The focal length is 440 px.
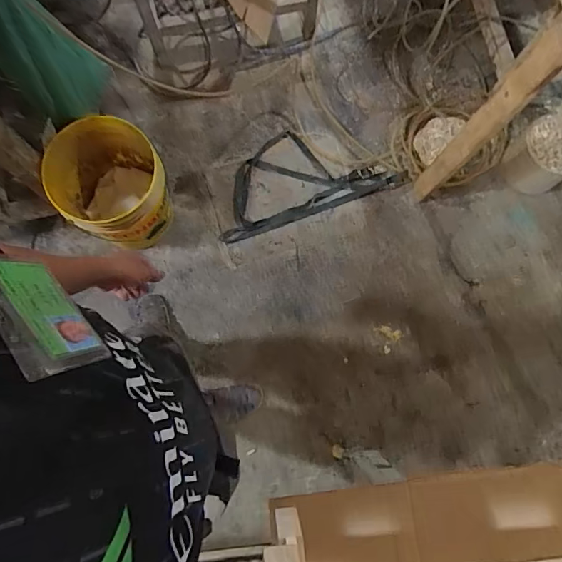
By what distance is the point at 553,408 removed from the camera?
1488 mm

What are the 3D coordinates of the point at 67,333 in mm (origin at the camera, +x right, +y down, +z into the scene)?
(-154, 38, 315)

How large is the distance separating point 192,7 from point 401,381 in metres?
1.513

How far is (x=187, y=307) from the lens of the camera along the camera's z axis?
1.513 m

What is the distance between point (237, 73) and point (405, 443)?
1.494 m

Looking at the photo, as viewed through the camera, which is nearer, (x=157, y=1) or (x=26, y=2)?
(x=26, y=2)

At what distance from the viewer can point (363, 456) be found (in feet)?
4.275

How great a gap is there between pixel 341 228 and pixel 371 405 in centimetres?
63.0

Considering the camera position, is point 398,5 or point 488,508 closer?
point 488,508

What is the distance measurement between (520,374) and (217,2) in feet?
5.460

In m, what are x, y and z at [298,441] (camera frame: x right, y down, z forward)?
(0.058, 0.535, 1.459)

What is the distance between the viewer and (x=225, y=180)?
161.8 centimetres

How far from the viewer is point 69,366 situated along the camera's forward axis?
0.294 m

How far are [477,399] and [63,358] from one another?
4.861 feet

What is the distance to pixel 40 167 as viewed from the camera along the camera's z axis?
49.76 inches

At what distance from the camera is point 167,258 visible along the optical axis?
5.080ft

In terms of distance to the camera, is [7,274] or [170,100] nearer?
[7,274]

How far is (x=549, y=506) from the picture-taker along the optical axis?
0.750m

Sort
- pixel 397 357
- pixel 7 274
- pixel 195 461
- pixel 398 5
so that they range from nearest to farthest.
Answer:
pixel 7 274
pixel 195 461
pixel 397 357
pixel 398 5

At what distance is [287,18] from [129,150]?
2.773 ft

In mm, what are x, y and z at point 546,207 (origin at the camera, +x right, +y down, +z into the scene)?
(993, -276, 1639)

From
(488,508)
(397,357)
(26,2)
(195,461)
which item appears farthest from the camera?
(397,357)

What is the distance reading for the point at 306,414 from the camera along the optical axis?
1.483 metres
